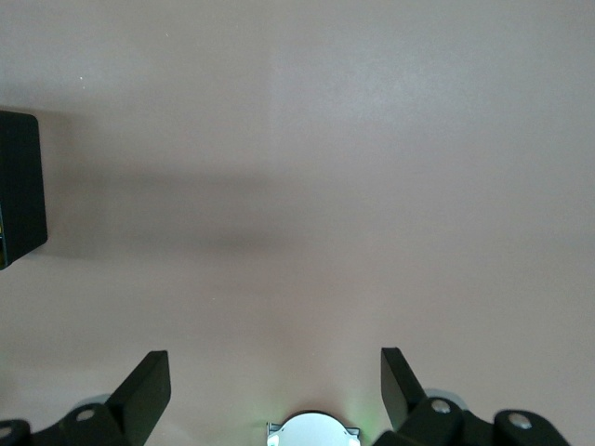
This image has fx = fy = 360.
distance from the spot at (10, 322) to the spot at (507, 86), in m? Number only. 0.978
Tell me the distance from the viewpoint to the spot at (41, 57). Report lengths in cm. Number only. 55.9
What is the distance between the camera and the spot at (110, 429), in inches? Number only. 3.8
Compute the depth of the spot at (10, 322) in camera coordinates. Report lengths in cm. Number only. 69.4
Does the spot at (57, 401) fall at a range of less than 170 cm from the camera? yes
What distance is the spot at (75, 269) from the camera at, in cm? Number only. 65.7
